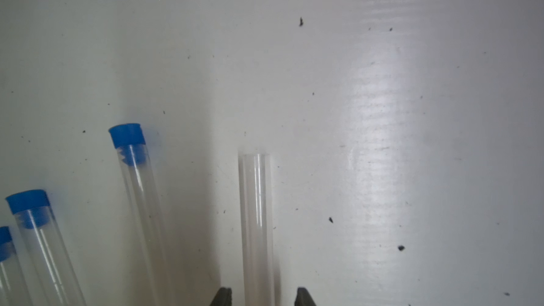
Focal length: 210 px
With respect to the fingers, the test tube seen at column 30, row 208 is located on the left.
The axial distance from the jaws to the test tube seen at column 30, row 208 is 4.4 centimeters.
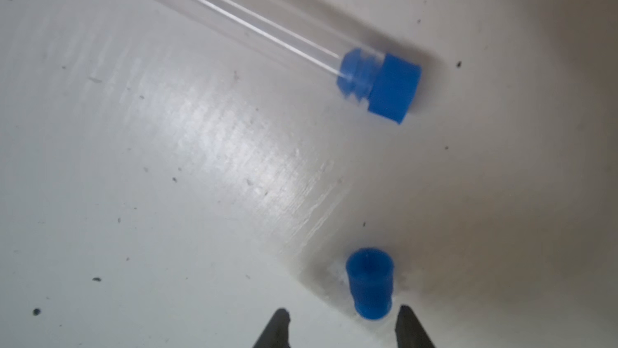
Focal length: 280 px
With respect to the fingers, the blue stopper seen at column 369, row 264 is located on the right.
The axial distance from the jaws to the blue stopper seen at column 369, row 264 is 1.4 centimeters.
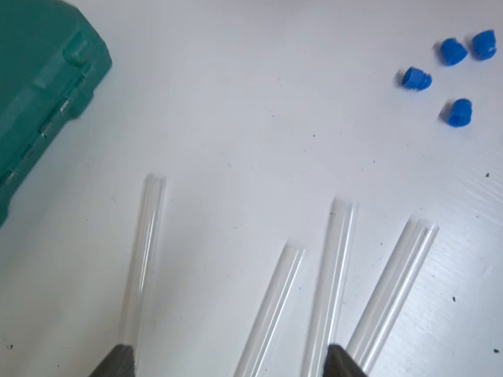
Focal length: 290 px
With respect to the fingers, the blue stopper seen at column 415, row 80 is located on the right.
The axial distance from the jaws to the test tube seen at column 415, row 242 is 13.0 centimeters.
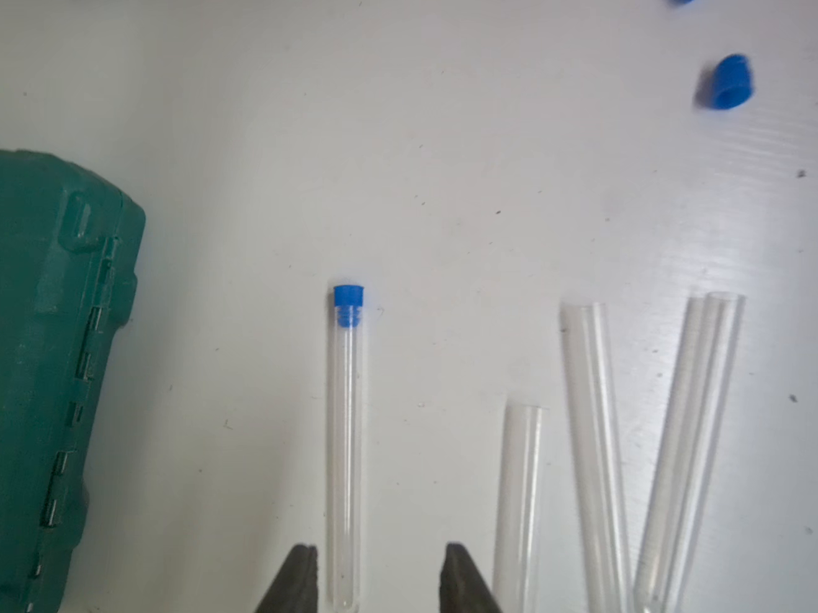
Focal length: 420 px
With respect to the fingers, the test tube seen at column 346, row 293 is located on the left.
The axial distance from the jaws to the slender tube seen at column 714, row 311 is 12.2 centimeters.
